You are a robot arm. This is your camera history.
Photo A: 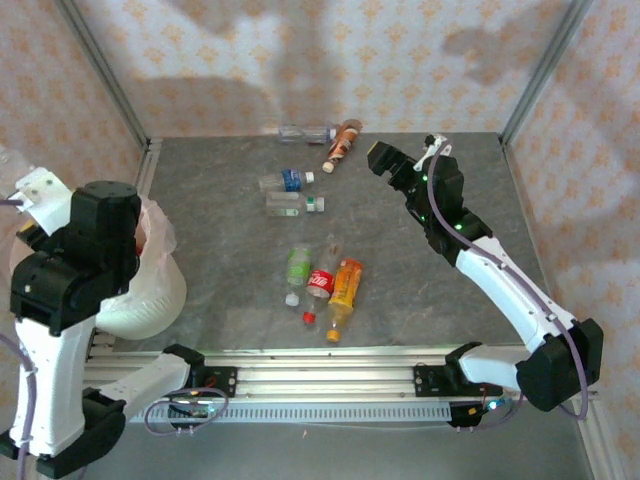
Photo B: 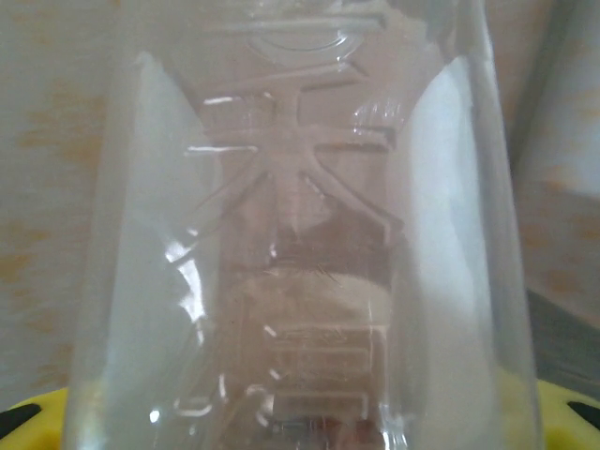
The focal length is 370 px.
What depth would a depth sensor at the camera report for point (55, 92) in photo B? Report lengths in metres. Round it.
0.45
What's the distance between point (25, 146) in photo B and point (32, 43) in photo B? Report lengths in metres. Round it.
0.12
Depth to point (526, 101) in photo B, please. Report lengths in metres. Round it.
0.56
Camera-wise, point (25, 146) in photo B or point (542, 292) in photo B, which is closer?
point (25, 146) in photo B
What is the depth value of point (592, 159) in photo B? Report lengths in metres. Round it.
0.55
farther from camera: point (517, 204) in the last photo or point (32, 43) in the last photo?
point (517, 204) in the last photo
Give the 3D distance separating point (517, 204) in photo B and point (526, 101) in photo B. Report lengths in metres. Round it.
0.19
